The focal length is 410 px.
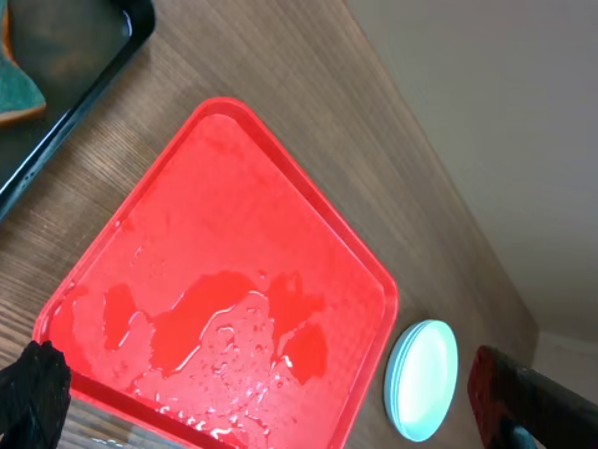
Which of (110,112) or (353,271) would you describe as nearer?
(110,112)

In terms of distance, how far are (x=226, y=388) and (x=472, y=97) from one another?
490 millimetres

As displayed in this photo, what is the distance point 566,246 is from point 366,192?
425mm

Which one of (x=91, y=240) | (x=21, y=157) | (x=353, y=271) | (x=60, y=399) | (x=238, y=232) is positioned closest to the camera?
(x=60, y=399)

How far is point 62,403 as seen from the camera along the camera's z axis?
0.298ft

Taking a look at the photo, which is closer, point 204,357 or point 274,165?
point 204,357

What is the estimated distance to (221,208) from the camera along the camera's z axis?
1.316ft

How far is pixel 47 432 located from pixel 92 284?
10.21 inches

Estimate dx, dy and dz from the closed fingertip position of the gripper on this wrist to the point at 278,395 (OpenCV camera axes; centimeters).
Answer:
(-1.6, 16.0, 36.3)

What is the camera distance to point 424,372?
0.663 m

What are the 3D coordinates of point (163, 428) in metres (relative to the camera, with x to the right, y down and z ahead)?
(-0.122, 0.184, 0.354)

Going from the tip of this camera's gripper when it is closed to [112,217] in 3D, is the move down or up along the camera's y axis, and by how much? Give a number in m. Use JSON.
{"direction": "up", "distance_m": 0.040}

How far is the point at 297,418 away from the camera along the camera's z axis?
47.8 centimetres

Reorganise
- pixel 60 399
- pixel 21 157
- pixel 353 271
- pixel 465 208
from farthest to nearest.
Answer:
pixel 465 208, pixel 353 271, pixel 21 157, pixel 60 399

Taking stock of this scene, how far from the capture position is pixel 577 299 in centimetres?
86.6

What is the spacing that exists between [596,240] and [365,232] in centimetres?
41.8

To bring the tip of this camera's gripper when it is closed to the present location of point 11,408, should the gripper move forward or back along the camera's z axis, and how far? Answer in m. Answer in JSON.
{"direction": "back", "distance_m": 0.023}

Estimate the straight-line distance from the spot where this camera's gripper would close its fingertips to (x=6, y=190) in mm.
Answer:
274

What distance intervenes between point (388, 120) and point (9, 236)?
49.4 cm

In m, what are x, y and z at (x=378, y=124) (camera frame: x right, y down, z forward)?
(0.111, -0.142, 0.582)

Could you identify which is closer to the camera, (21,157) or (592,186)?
(21,157)

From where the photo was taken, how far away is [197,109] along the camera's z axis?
1.208 feet

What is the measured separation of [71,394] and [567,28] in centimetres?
58.9

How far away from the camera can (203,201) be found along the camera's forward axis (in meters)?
0.386

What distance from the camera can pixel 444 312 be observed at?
72.0cm

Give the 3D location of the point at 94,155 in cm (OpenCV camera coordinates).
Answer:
(-16.7, -5.6, 31.7)

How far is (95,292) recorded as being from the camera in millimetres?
318
